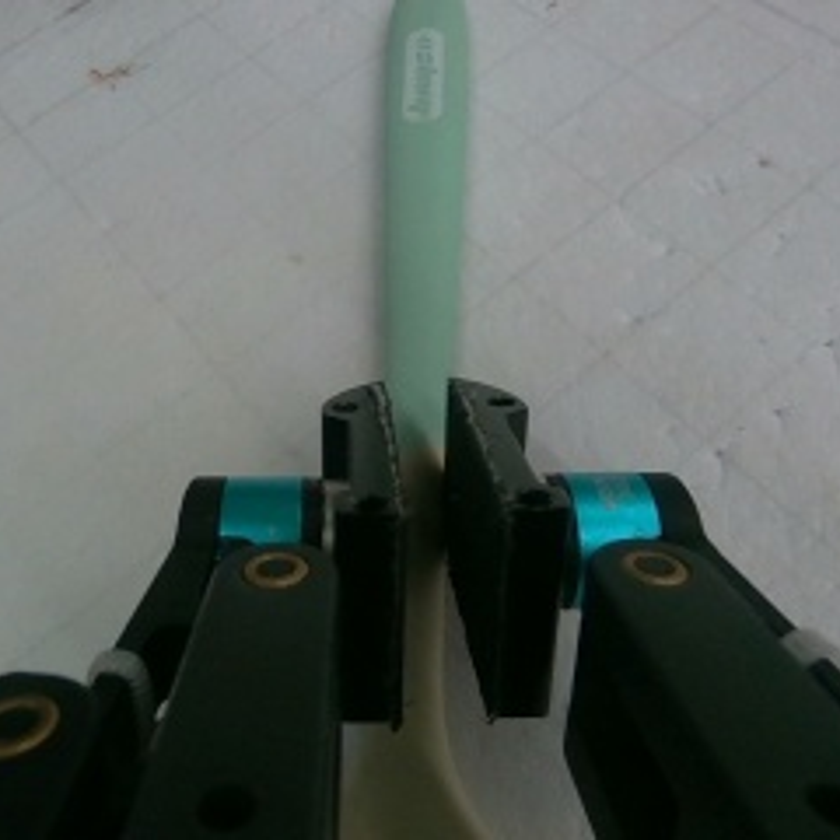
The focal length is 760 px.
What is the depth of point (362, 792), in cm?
8.4
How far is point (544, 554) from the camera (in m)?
0.075
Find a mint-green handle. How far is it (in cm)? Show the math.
Location: (428, 281)
Edges: (386, 229), (460, 229)
Size in pixels = 460 - 386 = 74 px
Real size ≈ 1.3 cm
Distance from the camera = focal length × real size / size in pixels = 760 × 1.3 / 74 = 13.4 cm
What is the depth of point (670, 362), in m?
0.116
